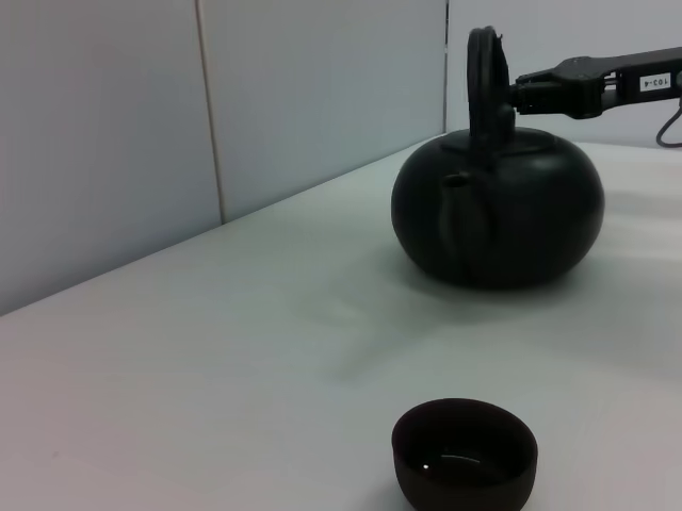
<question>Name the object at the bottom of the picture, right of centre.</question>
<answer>A small dark bowl or cup.</answer>
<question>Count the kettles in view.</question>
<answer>There is one kettle.</answer>
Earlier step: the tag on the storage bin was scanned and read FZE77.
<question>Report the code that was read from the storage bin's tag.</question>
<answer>FZE77</answer>
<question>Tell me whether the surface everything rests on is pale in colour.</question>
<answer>Yes, it is pale.</answer>
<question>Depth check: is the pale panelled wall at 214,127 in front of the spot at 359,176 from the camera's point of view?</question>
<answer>yes</answer>
